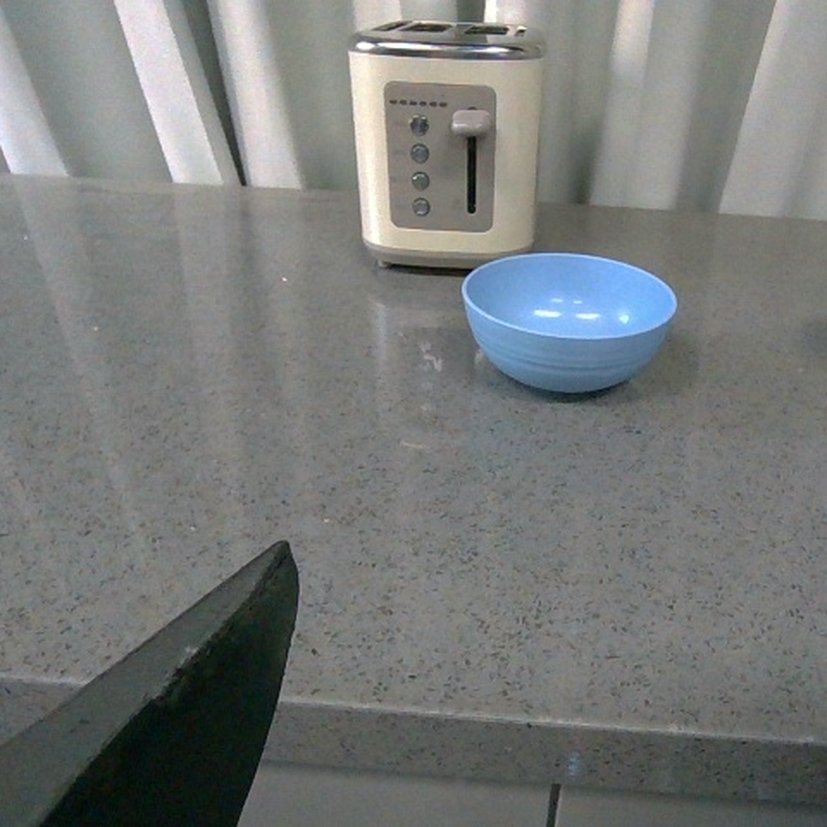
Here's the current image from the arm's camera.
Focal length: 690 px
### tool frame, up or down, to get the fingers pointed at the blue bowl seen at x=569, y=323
You'd move down.

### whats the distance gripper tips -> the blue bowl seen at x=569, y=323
Something like 404 mm.

